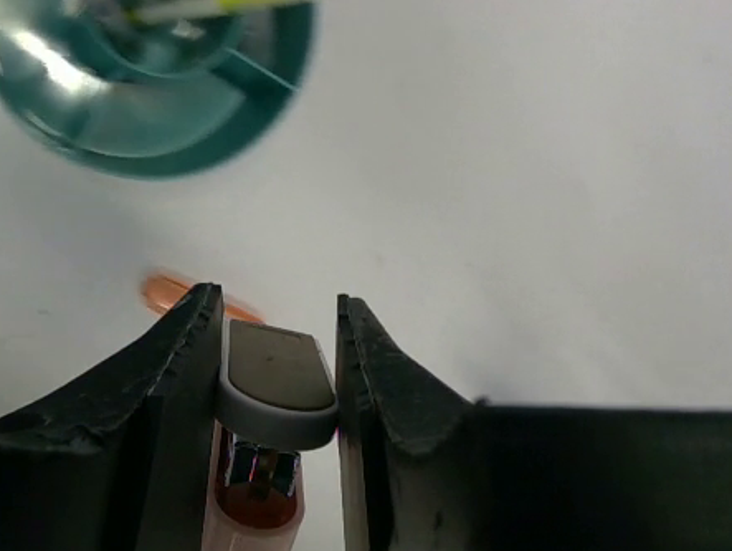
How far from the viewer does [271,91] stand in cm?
30.6

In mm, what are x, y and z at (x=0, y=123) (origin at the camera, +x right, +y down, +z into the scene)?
(-193, -80, 321)

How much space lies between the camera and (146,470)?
2.78 inches

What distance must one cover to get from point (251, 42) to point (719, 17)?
1.460 ft

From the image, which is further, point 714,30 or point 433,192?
point 714,30

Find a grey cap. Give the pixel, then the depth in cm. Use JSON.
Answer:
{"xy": [276, 386], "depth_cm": 12.6}

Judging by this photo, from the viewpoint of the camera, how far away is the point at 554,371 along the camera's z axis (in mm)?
563

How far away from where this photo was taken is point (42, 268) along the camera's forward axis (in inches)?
13.77

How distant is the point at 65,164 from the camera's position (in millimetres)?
341

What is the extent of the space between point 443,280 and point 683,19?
0.30m

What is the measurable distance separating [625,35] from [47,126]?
0.43 m

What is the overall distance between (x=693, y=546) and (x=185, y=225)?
37.4cm

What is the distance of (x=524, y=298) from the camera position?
52.7 cm

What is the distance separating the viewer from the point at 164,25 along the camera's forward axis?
0.28 m

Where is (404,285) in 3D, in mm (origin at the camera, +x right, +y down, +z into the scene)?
(26, 6, 470)

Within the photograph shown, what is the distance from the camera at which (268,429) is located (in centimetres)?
12.0

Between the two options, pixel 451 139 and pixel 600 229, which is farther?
pixel 600 229

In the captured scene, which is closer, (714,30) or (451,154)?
(451,154)
